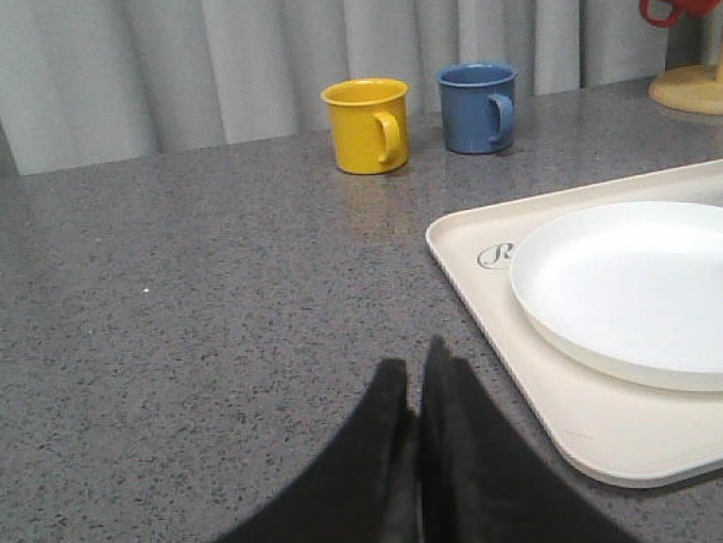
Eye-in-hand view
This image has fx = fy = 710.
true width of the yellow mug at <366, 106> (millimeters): 65
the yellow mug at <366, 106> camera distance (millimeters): 599
